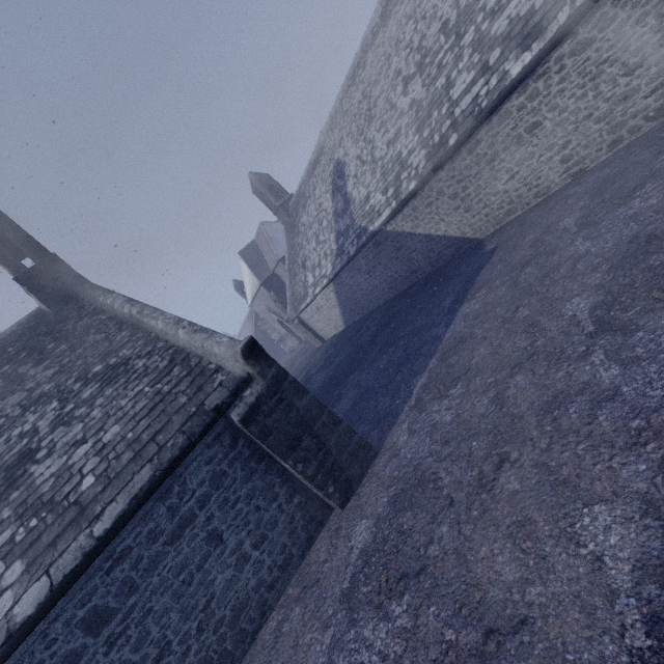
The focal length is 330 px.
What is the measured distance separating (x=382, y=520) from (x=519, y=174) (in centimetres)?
961

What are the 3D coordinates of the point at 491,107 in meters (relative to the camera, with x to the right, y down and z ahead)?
(4.05, -5.71, 8.45)

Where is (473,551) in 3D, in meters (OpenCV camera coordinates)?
(1.45, 2.24, 3.39)

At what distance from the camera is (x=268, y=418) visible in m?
5.79

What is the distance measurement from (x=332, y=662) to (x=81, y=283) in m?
11.5

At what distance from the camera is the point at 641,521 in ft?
8.21

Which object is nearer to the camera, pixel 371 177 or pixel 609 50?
pixel 609 50

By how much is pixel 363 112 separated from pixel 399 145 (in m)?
4.34

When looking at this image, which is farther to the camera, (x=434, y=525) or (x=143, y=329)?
(x=143, y=329)

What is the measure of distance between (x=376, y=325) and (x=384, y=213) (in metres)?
4.71

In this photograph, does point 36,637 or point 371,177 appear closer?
point 36,637

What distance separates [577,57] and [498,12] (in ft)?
8.64

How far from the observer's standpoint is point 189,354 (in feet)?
22.6

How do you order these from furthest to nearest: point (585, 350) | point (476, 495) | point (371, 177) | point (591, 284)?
point (371, 177) > point (591, 284) > point (585, 350) > point (476, 495)

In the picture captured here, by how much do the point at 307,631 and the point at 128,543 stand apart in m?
2.89

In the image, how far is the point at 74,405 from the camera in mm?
6828

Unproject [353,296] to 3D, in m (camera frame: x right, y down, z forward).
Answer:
(1.19, -2.00, 18.56)

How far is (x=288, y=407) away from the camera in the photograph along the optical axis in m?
5.96

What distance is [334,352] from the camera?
18.2m

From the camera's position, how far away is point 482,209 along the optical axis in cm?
1066

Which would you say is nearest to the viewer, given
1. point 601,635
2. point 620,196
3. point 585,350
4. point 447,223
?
point 601,635

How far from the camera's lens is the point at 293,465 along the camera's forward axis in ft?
18.9

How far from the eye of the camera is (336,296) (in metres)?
19.6
